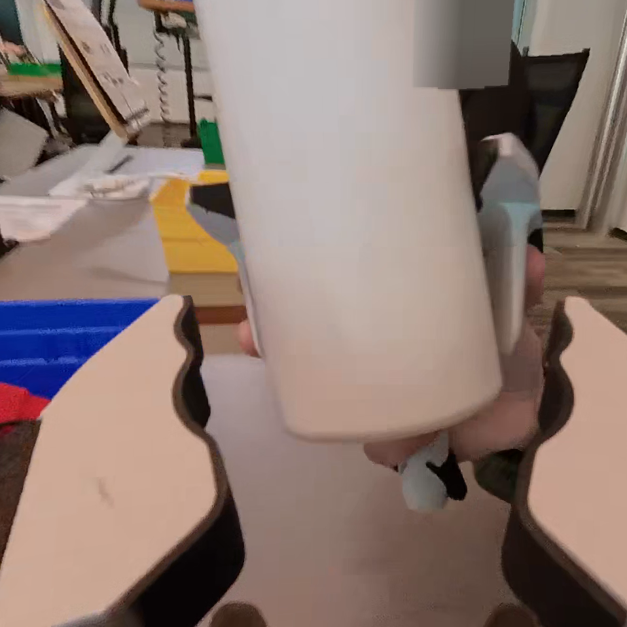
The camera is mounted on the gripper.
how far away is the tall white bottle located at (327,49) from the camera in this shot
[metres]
0.125
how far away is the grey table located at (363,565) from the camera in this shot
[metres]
0.330
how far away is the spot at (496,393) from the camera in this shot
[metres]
0.143
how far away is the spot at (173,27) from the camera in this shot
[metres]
2.864
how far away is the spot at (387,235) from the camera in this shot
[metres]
0.129
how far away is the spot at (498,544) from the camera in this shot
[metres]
0.339
